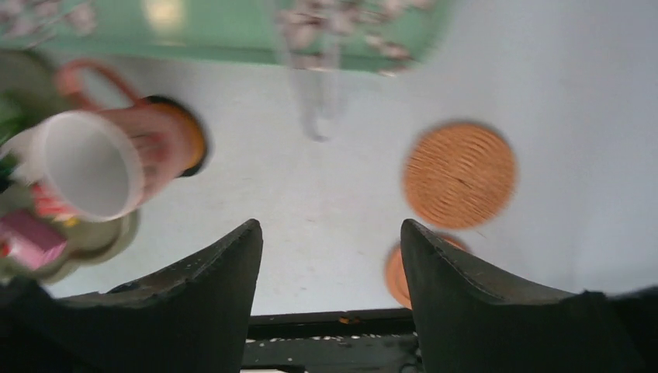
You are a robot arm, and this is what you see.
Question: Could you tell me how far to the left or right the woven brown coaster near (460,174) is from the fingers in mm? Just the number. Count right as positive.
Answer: +117

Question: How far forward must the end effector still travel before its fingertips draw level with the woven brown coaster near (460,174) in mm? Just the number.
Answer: 118

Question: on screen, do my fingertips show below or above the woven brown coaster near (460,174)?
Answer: below

